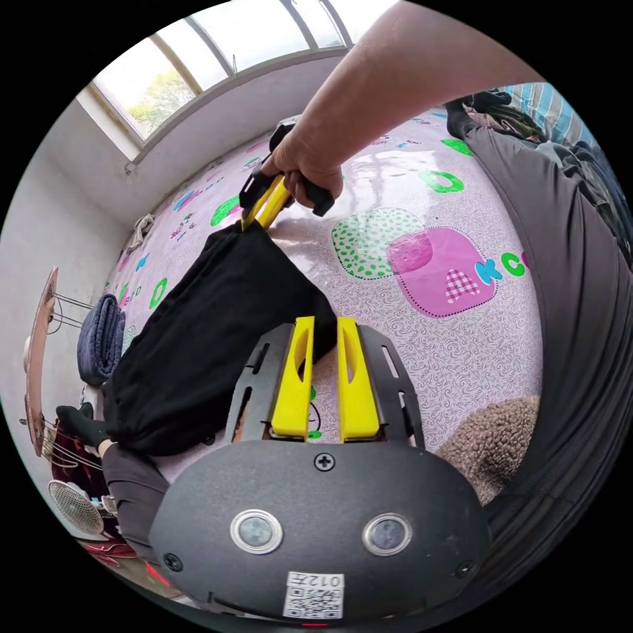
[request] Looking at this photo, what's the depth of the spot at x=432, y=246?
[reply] 213 mm
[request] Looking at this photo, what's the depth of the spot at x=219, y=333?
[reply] 235 mm
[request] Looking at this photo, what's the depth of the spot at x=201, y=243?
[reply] 389 mm
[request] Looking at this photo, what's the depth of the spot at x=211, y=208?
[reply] 464 mm
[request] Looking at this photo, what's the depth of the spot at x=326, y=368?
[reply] 196 mm
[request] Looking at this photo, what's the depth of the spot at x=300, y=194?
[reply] 191 mm
